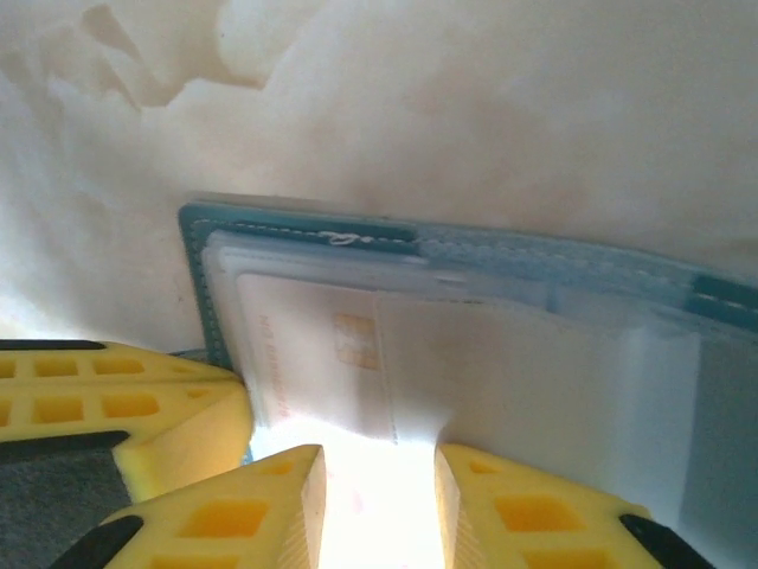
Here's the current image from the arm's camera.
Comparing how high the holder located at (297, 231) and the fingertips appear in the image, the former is higher.
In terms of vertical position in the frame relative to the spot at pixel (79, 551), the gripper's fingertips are further up.
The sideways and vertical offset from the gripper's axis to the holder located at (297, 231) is 17mm left and 42mm up.
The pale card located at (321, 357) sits 25mm from the gripper's fingertips.
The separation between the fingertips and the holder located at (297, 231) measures 50mm.
